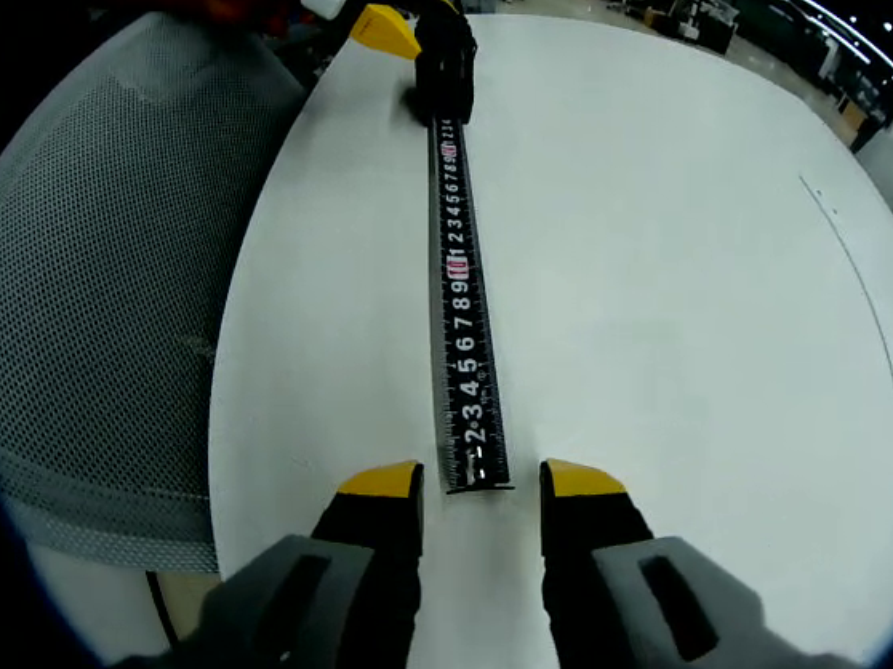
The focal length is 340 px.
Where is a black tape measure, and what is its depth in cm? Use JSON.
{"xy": [469, 420], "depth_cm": 13.0}
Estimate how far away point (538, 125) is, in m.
0.245
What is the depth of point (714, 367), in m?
0.154
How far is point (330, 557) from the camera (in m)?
0.050
